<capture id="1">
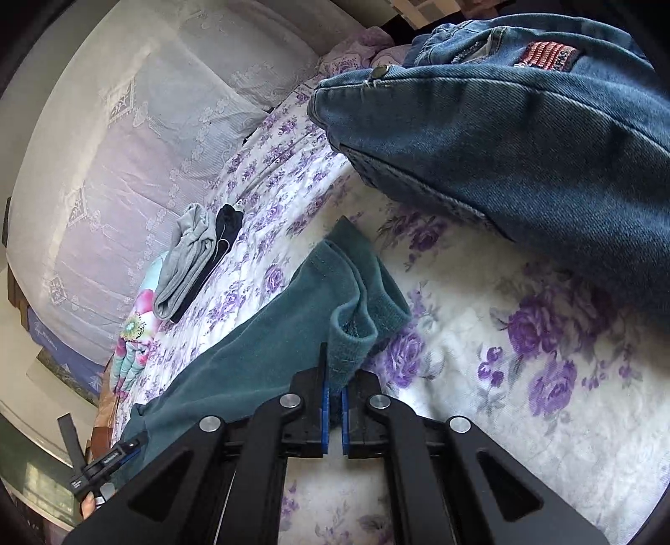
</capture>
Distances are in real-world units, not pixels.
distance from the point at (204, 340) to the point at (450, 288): 23.6 centimetres.
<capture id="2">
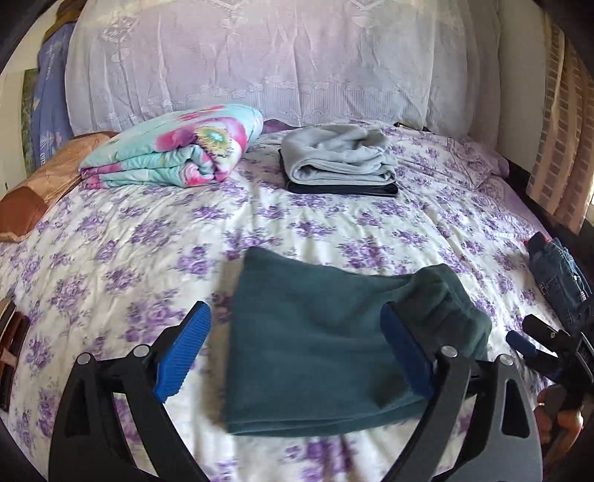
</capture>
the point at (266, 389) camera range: 13.9 centimetres.
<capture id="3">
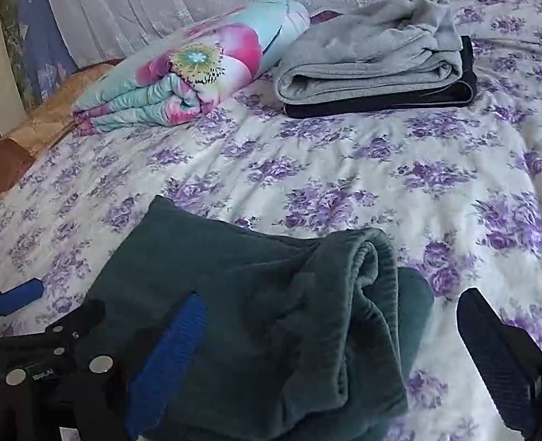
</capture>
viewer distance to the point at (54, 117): 69.7 centimetres.
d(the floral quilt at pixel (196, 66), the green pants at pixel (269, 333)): 42.5 centimetres.
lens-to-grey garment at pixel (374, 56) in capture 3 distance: 34.9 centimetres.
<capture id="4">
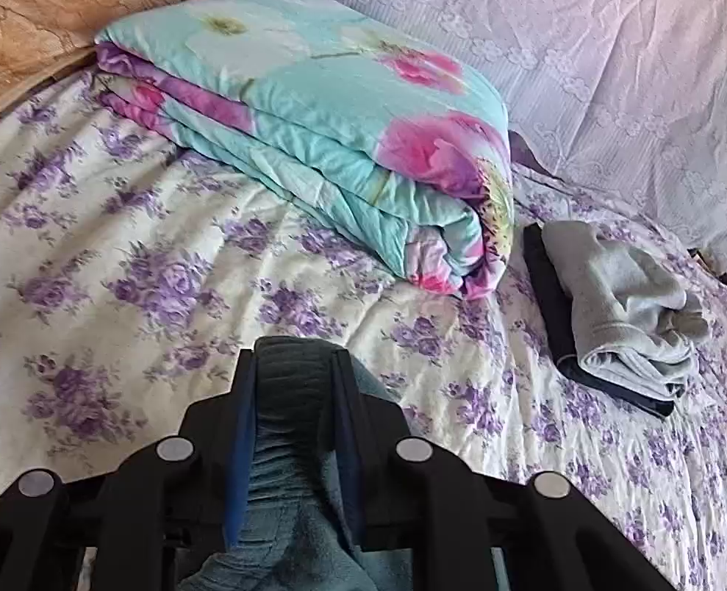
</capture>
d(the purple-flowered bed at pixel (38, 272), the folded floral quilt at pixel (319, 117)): 24.1 centimetres.
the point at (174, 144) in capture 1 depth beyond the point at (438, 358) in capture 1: 51.0 centimetres.
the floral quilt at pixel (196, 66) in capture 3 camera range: 46.4 centimetres.
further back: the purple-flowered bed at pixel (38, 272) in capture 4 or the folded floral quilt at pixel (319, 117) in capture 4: The folded floral quilt.
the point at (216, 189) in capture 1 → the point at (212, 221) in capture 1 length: 23.0 centimetres.
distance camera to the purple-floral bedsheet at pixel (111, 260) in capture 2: 22.8 centimetres.
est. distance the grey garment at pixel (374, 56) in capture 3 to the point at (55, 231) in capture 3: 43.9 centimetres.
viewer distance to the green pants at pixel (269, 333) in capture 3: 16.6 centimetres.
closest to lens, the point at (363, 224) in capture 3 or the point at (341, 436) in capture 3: The point at (341, 436) in capture 3.
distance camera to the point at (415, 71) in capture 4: 48.0 centimetres.
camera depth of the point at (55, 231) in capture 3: 37.1 centimetres.
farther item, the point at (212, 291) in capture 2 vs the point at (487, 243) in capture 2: The point at (487, 243) in capture 2.
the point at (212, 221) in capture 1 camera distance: 50.1 centimetres.
